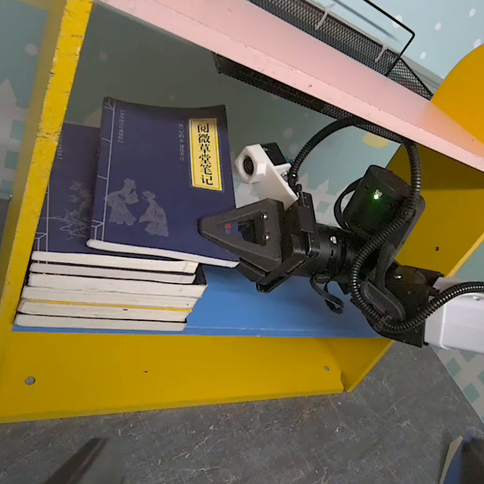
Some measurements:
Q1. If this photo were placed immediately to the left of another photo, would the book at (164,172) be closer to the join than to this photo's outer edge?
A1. No.

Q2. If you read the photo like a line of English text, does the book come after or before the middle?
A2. Before.

